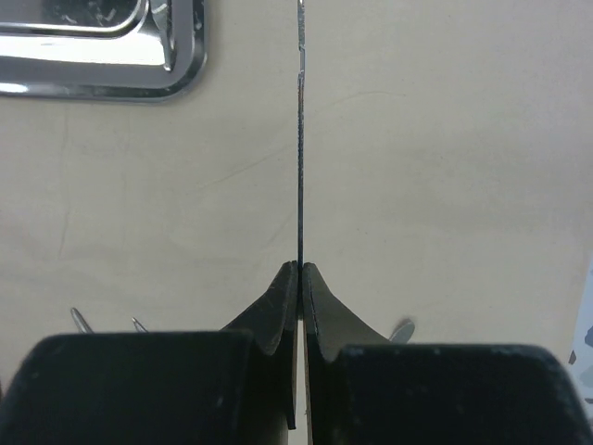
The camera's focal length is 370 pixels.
The point at (293, 171) has a depth from the camera of 23.4 centimetres.
The z-distance from the camera to the point at (0, 348) is 26.6 centimetres.
Given the point at (90, 297) and the point at (365, 87), the farther one from the lens is the point at (90, 297).
The z-distance from the camera to the point at (127, 277) is 25.3 centimetres.
The point at (548, 92) has a depth from the camera of 22.3 centimetres.
